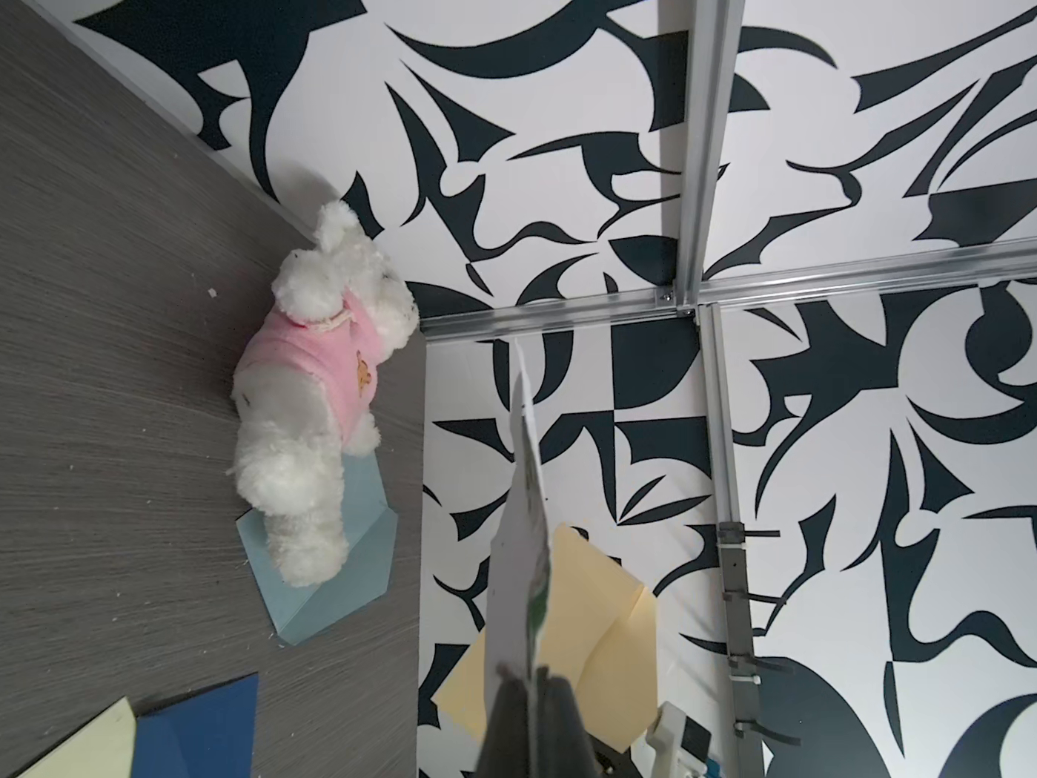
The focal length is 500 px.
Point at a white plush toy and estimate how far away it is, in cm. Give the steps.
Position in the image: (342, 319)
Endpoints: (268, 537), (362, 230)
Apparent size = √((362 − 268)² + (537 − 230)²) = 321 px
Real size ≈ 27.5 cm
Depth = focal length × real size / apparent size = 500 × 27.5 / 321 = 42.8 cm
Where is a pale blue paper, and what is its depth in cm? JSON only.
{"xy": [302, 609], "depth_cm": 48.2}
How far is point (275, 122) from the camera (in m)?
0.424
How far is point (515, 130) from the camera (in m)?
0.447
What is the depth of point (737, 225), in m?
0.600
